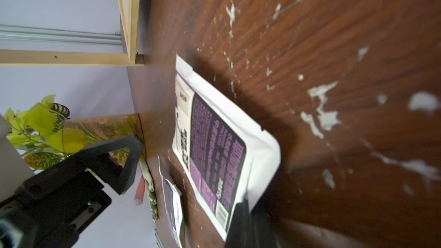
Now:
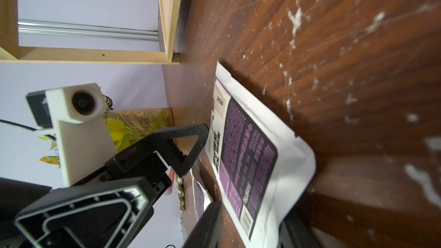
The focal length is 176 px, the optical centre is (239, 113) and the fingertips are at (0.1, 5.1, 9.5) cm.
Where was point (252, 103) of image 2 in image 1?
[214, 96]
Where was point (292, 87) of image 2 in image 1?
[233, 70]
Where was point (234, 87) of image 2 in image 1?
[196, 81]
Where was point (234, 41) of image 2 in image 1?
[189, 36]
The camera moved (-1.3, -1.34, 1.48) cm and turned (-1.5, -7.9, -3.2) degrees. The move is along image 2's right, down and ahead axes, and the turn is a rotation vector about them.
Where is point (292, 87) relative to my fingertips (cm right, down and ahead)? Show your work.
In image 1: (233, 70)
Lens distortion: small
Corrected for the turn = (233, 70) rotated by (1.5, 7.9, 3.2) degrees = (260, 65)
Parallax in x = 260 - 292 = -32 px
Pixels from centre = 260 - 239 = 21 px
Depth = (focal length * move right - pixels from centre * move ahead) / parallax = (176 * (-1.3) - 21 * 1.48) / (-32) = (-228.8 - 31.08) / (-32) = -259.88 / (-32) = 8.1 cm
Right of the camera = (x - centre x) * depth / focal length = (292 - 239) * 8.1 / 176 = 2.4 cm
Down from the camera = (y - centre y) * depth / focal length = (87 - 113) * 8.1 / 176 = -1.2 cm
From the fingertips = (right, down, depth) - fingertips = (2.4, -1.2, 8.1) - (0.1, 5.1, 9.5) = (2.3, -6.3, -1.4) cm
Between the fingers? no
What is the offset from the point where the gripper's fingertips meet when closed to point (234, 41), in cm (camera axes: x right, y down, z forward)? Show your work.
In image 1: (189, 36)
Lens distortion: small
Corrected for the turn = (189, 36) rotated by (1.5, 7.9, 3.2) degrees = (218, 31)
Parallax in x = 218 - 234 = -16 px
Pixels from centre = 218 - 239 = -21 px
Depth = (focal length * move right - pixels from centre * move ahead) / parallax = (176 * (-1.3) - (-21) * 1.48) / (-16) = (-228.8 - (-31.08)) / (-16) = -197.72 / (-16) = 12.4 cm
Right of the camera ≈ -0.4 cm
Down from the camera ≈ -4.7 cm
From the fingertips = (right, down, depth) - fingertips = (-0.4, -4.7, 12.4) - (0.1, 5.1, 9.5) = (-0.5, -9.8, 2.9) cm
Between the fingers? no
